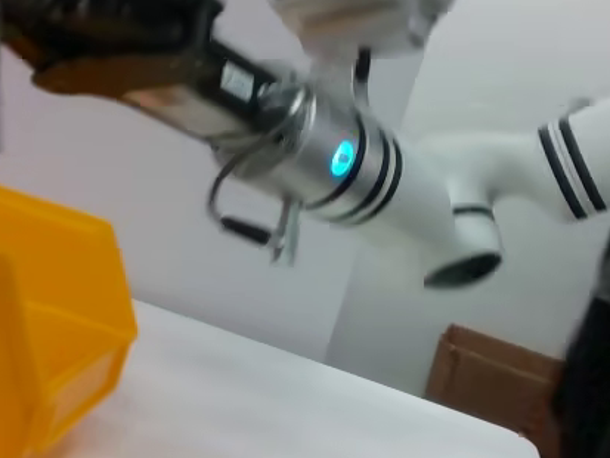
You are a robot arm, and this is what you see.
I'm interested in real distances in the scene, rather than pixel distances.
the spot at pixel [433, 87] to the spot at pixel [81, 250] dist: 2.3 metres.
range to the spot at pixel [544, 414]: 2.5 metres.
range the spot at pixel [581, 90] to the spot at pixel [208, 176]: 2.1 metres.
further back: the spot at pixel [81, 250] or the spot at pixel [581, 90]: The spot at pixel [581, 90].
the spot at pixel [433, 87] range from camera: 2.7 metres.
estimated depth of the spot at pixel [414, 130]: 2.7 metres.
